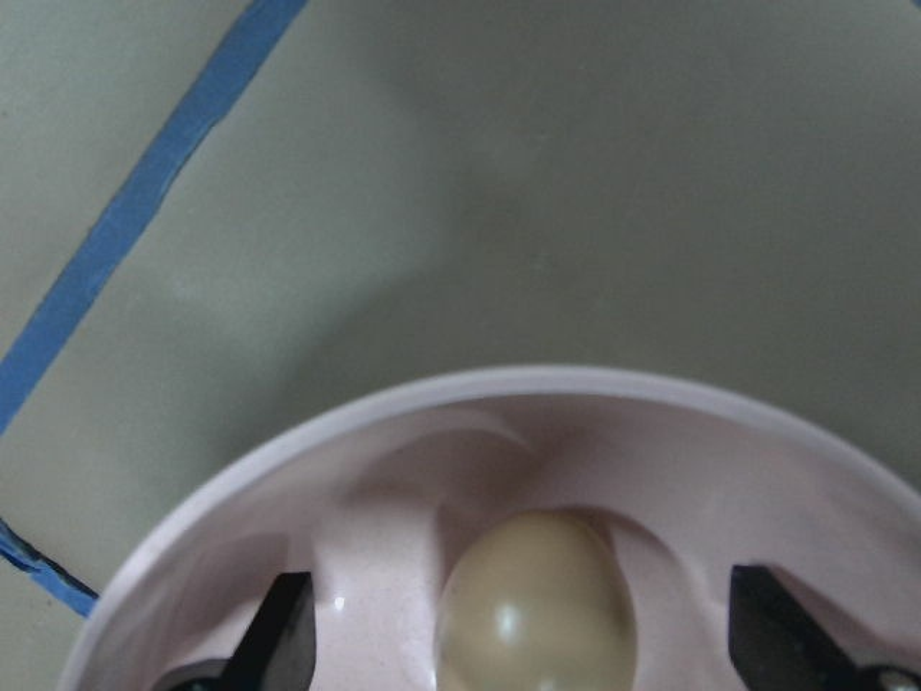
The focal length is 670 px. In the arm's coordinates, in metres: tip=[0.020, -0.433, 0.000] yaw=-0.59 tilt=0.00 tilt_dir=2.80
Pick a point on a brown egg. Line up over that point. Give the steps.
Brown egg: at (536, 615)
Going straight down, the gripper lands at: (516, 587)
Gap right in the picture ≈ 0.002 m
Gap up in the picture ≈ 0.007 m, ignoring height (the point only appears below the landing spot because of the viewpoint)
Picture right, in the arm's axes = (cos(yaw), sin(yaw)) = (cos(-0.59), sin(-0.59)) = (0.831, -0.556)
Picture up, in the arm's axes = (-sin(yaw), cos(yaw)) = (0.556, 0.831)
Move = gap right × picture right + gap up × picture up = 0.002 × (0.831, -0.556) + 0.007 × (0.556, 0.831) = (0.006, 0.005) m
Target = tip + move = (0.020, -0.433) + (0.006, 0.005) = (0.026, -0.428) m
Distance to move = √(0.006² + 0.005²) = 0.008 m
Lined up already (within 0.02 m)? 0.008 < 0.02, so yes
